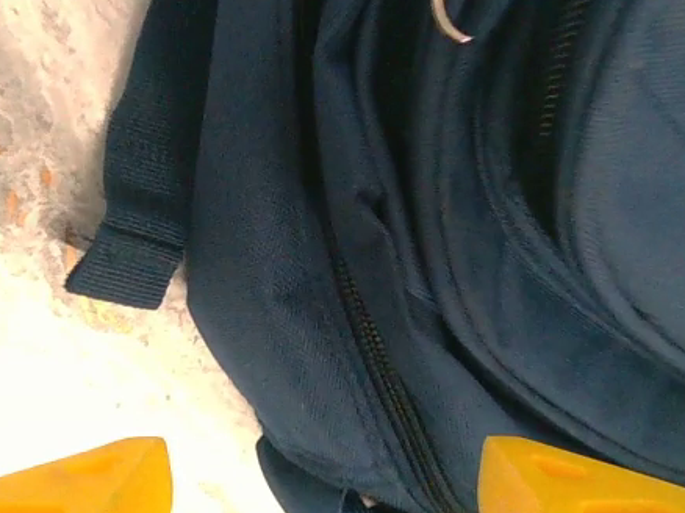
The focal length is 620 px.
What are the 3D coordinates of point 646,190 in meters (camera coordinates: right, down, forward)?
(0.056, -0.012, 0.115)

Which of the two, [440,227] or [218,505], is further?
[218,505]

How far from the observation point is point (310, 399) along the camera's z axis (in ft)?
0.45

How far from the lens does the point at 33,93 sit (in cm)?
12.5

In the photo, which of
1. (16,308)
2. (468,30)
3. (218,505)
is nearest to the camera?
(468,30)

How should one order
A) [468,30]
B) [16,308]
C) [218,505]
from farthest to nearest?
[218,505]
[16,308]
[468,30]

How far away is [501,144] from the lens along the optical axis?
0.12 metres

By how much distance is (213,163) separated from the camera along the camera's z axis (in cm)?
12.9

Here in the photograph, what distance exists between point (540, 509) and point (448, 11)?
3.19 inches

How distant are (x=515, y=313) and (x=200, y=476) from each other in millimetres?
108

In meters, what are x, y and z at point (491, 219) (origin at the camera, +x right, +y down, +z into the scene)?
(0.030, -0.007, 0.125)

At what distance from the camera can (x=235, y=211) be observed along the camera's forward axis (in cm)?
12.9

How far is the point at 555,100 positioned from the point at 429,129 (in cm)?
2.3

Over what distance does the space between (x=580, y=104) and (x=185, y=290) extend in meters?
0.11

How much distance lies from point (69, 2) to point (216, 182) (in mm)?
49

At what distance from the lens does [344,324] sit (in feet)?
0.43

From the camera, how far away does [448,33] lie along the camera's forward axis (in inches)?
4.31

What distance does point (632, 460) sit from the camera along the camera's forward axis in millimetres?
172

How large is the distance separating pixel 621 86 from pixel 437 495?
0.09 metres

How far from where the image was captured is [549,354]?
143 mm

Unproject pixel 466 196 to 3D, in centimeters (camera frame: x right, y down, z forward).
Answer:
(2.4, -1.2, 12.1)

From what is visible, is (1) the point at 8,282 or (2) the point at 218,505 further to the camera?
(2) the point at 218,505
